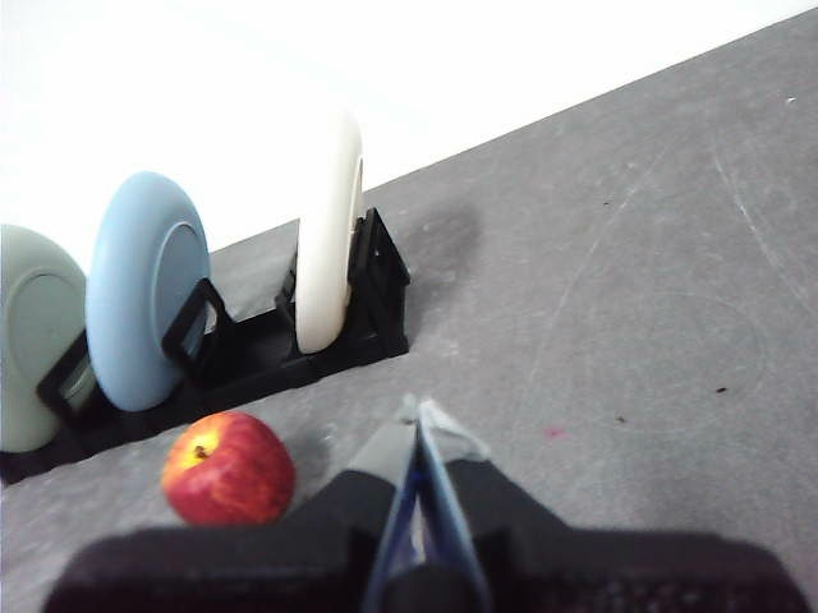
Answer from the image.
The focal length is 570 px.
| distance, fingertips to the apple | 23 cm |
